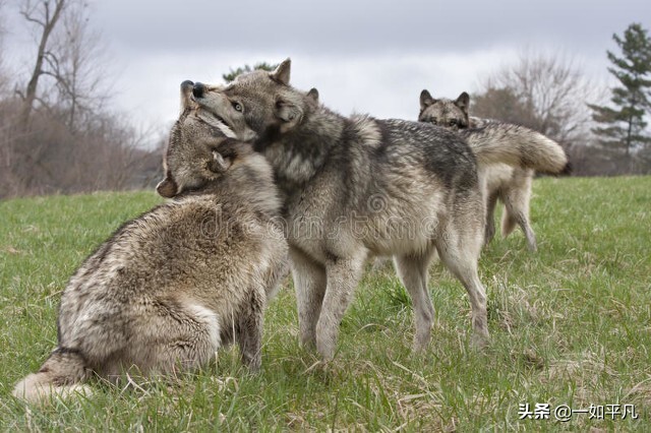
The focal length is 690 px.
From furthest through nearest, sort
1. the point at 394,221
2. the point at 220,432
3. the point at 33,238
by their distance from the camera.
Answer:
the point at 33,238 → the point at 394,221 → the point at 220,432

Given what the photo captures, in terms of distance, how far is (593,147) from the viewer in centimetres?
4938

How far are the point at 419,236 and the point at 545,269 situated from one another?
9.17 ft

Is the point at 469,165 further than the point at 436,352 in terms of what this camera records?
Yes

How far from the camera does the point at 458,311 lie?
6.29 metres

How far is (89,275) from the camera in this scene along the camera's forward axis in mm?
4164

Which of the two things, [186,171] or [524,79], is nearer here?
[186,171]

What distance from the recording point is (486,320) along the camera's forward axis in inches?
230

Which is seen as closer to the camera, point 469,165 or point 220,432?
point 220,432

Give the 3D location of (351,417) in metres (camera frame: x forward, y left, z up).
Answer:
(3.65, -0.14, -1.07)

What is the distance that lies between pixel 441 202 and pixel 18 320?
12.9 feet

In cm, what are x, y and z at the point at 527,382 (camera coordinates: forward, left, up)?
(403, -118, -98)

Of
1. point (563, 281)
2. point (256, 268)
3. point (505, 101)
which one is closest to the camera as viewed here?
point (256, 268)

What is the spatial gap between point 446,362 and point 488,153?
2462mm

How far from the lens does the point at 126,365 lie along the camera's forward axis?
157 inches

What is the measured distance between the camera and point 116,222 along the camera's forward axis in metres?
12.2

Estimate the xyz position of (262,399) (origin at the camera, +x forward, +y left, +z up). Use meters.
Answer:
(3.80, 0.35, -1.02)

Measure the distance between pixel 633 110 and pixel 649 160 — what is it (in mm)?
4051

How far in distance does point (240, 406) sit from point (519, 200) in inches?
288

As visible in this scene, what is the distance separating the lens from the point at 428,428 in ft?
11.5

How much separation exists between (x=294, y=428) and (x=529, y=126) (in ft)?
14.3

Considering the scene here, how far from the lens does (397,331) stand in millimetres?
6027

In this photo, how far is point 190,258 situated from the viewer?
14.0ft
